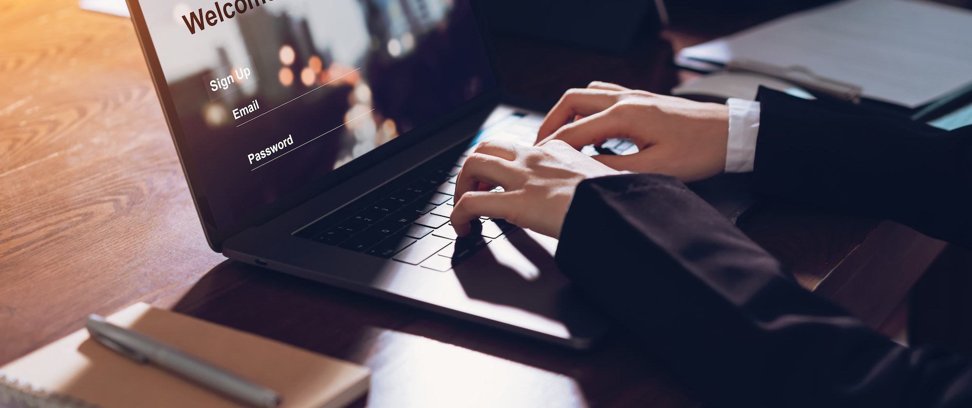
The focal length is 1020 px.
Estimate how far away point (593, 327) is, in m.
0.623
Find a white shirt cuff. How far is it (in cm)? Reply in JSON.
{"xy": [741, 135], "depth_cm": 79.7}
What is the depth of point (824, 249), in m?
0.735
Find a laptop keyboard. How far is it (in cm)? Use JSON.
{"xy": [426, 212], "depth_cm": 75.2}
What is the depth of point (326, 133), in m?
0.786
